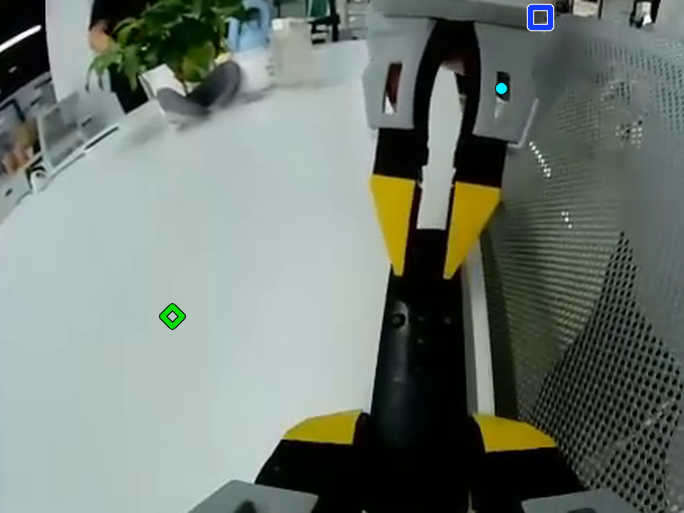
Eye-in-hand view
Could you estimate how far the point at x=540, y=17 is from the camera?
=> Roughly 9.9 cm.
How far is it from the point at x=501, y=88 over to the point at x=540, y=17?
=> I'd say 4.1 cm.
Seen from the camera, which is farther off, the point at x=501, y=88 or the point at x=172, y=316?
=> That's the point at x=172, y=316.
